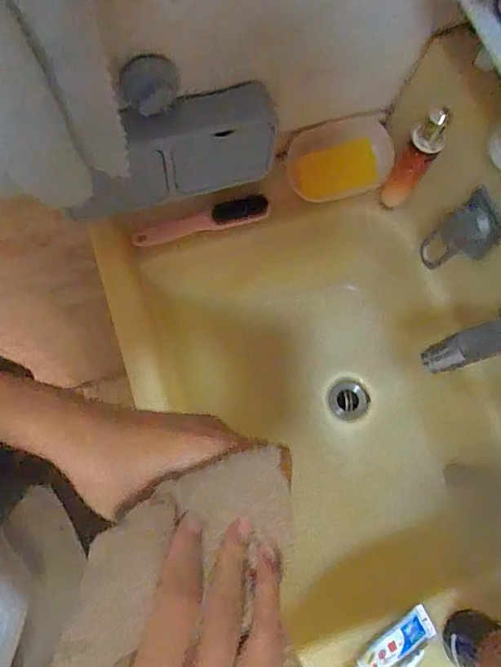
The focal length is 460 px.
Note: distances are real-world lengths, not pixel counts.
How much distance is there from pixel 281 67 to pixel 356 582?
2.134 ft

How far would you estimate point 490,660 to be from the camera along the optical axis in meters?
0.429

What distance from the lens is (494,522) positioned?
59.0cm

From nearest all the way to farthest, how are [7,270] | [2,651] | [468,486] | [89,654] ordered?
[89,654] → [2,651] → [468,486] → [7,270]

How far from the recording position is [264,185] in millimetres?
583

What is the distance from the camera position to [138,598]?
205mm

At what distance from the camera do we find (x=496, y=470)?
61.6 centimetres

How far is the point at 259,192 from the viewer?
58.9cm

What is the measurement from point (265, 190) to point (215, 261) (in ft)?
0.401

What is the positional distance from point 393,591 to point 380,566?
33 millimetres

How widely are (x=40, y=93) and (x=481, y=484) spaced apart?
0.661 meters

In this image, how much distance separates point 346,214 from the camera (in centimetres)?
62.9

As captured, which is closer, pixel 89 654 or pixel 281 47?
pixel 89 654

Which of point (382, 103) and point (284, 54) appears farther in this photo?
point (382, 103)

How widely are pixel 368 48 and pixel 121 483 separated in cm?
51.3

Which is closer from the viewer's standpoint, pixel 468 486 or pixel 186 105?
pixel 186 105

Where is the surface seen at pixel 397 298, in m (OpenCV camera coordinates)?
(0.219, -0.053, 0.684)

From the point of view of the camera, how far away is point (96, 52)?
336 millimetres

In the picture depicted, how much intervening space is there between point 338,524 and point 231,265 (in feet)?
1.329

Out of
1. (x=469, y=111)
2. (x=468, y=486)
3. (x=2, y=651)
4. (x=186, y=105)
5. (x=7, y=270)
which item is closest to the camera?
(x=2, y=651)

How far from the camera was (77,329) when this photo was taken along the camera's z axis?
909mm

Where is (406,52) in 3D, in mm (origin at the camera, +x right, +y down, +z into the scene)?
(178, -320, 524)

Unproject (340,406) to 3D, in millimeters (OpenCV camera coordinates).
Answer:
(141, 114, 719)
